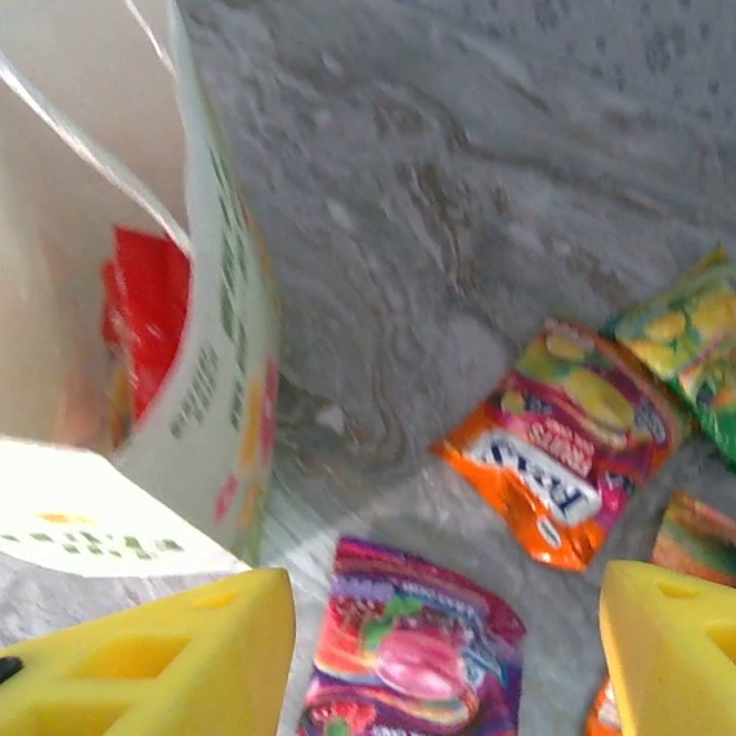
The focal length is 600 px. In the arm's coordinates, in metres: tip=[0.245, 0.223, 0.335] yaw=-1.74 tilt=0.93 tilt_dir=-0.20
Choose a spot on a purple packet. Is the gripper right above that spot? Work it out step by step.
Purple packet: at (410, 658)
Spot straight below the gripper: (430, 658)
Gap right in the image ≈ -0.012 m
Gap up in the image ≈ 0.000 m
Image right, in the arm's axes = (cos(yaw), sin(yaw)) = (cos(-1.74), sin(-1.74)) = (-0.168, -0.986)
Image up, in the arm's axes = (-sin(yaw), cos(yaw)) = (0.986, -0.168)
Move = gap right × image right + gap up × image up = -0.012 × (-0.168, -0.986) + 0.000 × (0.986, -0.168) = (0.002, 0.012) m
New position = tip + move = (0.245, 0.223) + (0.002, 0.012) = (0.247, 0.235) m
Distance to move = √(0.002² + 0.012²) = 0.012 m
Lined up (within 0.02 m)? 0.012 < 0.02, so yes
